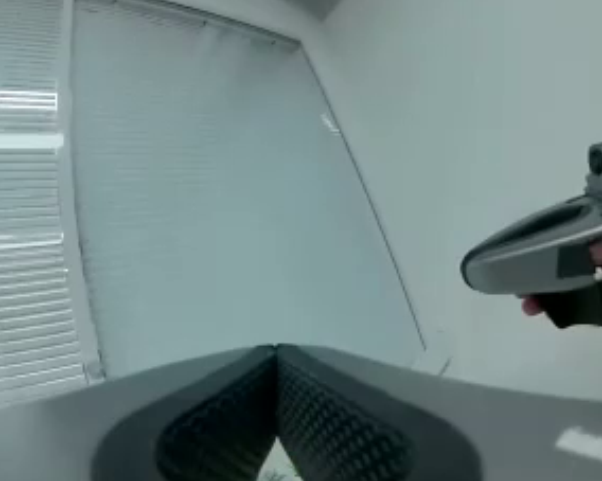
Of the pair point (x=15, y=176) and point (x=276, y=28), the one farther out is point (x=276, y=28).
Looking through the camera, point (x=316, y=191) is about 1149mm away.
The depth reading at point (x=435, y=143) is 1224mm.
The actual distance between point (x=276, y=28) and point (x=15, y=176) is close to 1269mm.
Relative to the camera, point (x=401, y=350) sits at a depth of 1153mm.
